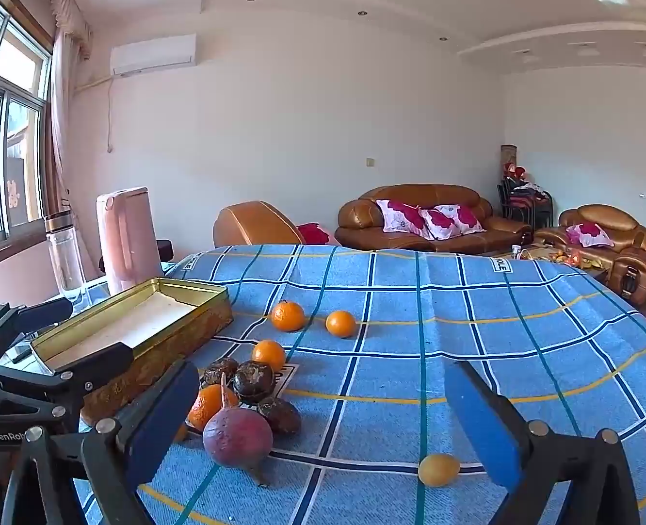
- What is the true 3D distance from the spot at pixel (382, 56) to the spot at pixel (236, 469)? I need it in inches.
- About 143.8 in.
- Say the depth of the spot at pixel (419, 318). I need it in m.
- About 0.400 m.
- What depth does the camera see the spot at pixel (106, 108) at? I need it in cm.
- About 184.2 cm.
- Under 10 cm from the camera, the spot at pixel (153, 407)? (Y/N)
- Y.
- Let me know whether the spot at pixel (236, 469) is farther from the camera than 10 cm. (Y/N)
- Y.
